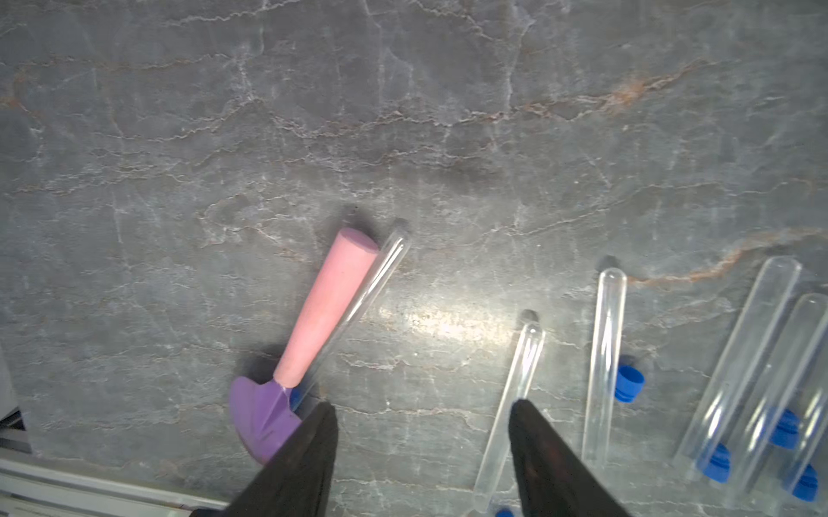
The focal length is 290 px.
<question>Given the gripper's current pointing direction, how far ahead of the fingertips is the test tube at [533, 334]? Report lengths in mm. Just the number.</question>
<answer>86</answer>
<question>What lateral offset separates the test tube at [533, 334] from the gripper's fingertips? Report lengths in mm. Just the number. Use signs: + is right.</question>
<answer>76</answer>
